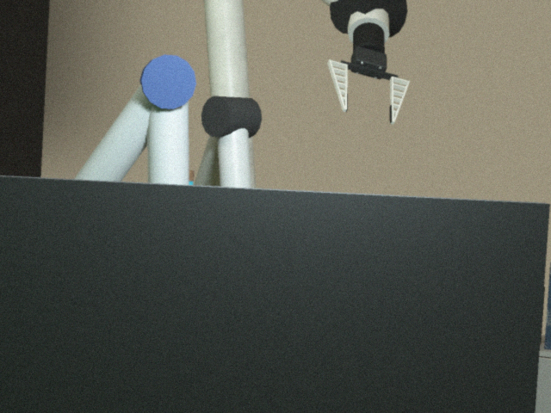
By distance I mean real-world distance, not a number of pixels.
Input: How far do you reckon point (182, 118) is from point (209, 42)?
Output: 0.53 meters
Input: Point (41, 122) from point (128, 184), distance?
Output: 6.03 meters
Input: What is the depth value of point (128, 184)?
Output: 1.90 meters
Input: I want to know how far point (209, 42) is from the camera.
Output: 3.00 meters
